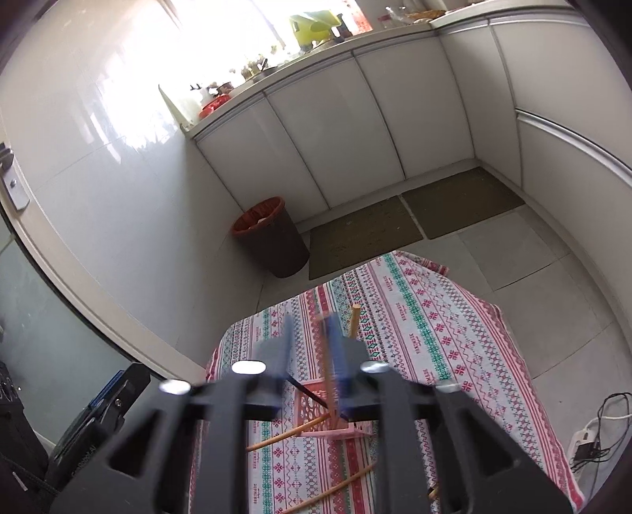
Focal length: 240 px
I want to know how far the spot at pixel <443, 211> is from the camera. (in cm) 89.0 centimeters
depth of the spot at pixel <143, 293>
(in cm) 54.4 centimeters
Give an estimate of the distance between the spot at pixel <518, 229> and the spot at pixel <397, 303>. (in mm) 651 millimeters
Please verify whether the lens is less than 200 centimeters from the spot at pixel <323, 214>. Yep
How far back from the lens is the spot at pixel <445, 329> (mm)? 337 millimeters
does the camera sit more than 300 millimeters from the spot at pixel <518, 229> Yep
